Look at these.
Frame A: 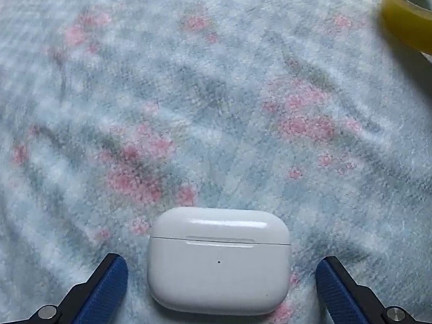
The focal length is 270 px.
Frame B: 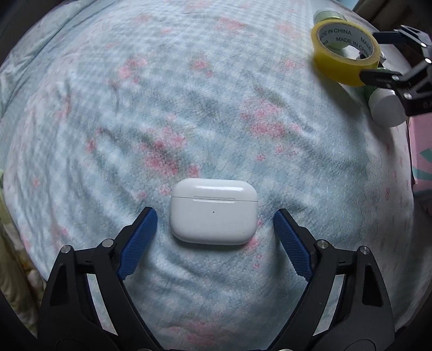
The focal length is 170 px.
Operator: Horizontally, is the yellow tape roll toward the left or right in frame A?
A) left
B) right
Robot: B
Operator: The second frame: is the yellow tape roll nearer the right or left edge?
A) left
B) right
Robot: B
